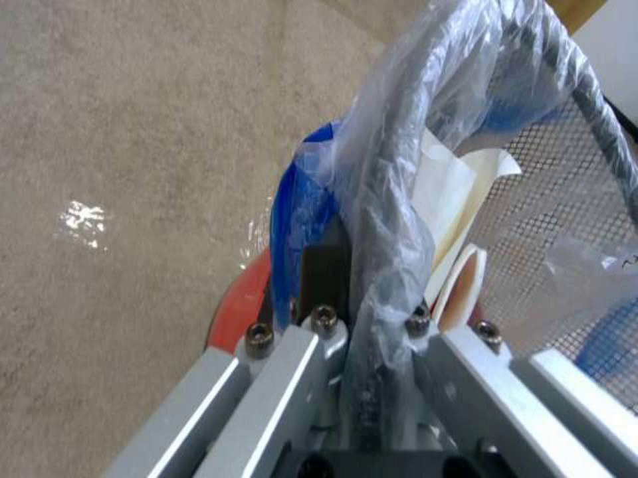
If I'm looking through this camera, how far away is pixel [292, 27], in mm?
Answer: 722 millimeters
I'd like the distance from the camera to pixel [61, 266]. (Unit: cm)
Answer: 36.0 centimeters
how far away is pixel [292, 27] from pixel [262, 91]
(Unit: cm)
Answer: 19.4 centimeters
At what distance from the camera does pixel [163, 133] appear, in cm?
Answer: 47.4 centimeters
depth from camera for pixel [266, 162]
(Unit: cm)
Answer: 55.7 centimeters
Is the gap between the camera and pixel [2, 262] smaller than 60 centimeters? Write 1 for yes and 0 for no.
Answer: 1
